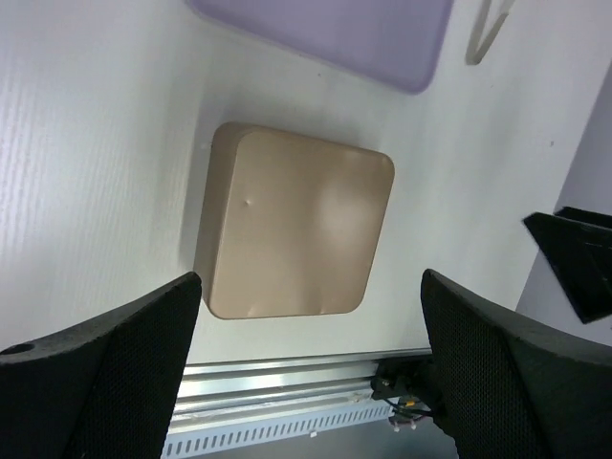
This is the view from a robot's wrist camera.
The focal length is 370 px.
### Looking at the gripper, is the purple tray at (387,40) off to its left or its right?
right

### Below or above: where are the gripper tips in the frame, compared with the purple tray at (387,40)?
below

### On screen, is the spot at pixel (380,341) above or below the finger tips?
below

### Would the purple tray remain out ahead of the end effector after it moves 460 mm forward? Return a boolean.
false

